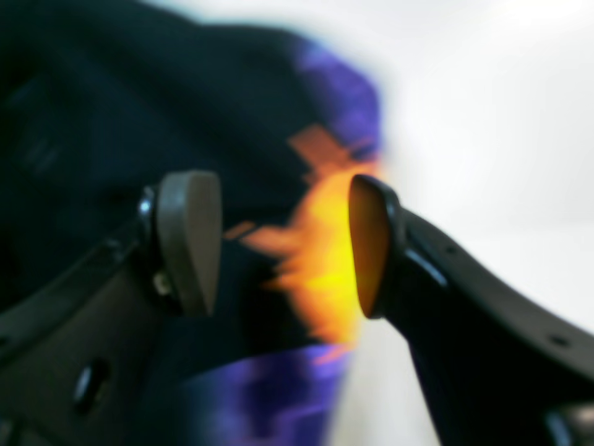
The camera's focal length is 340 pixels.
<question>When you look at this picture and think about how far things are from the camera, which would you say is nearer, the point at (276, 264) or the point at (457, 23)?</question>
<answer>The point at (276, 264)</answer>
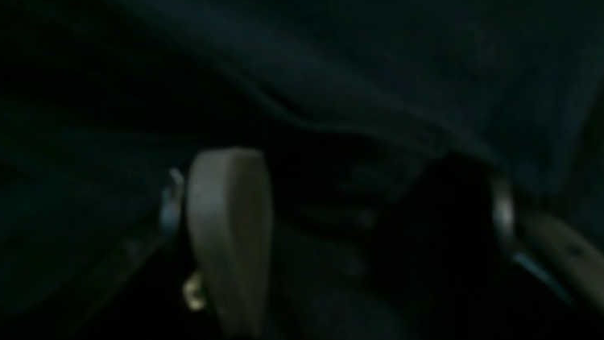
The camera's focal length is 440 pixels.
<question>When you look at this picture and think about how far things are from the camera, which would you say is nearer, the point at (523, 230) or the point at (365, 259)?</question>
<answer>The point at (523, 230)</answer>
